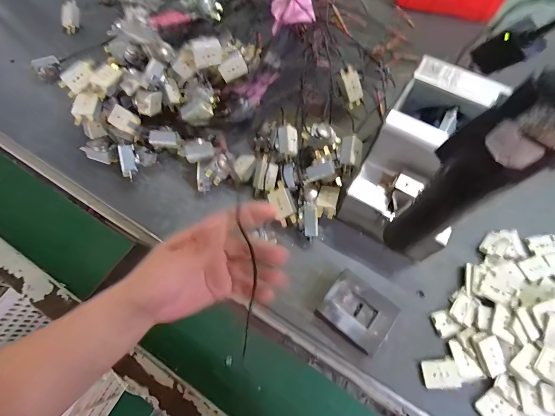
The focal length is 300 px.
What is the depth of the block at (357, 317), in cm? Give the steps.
Edge pixels: (327, 290), (386, 334)
Real span: about 9.0 cm
Apparent span = sqrt((386 - 327)^2 + (334 - 290)^2) = 74 px
Depth = focal length * real span / apparent span = 300 * 9.0 / 74 = 36.5 cm
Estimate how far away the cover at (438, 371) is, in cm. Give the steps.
Edge pixels: (422, 376), (461, 376)
Real span: about 4.4 cm
Apparent span = 461 - 422 = 39 px
Depth = focal length * real span / apparent span = 300 * 4.4 / 39 = 33.8 cm
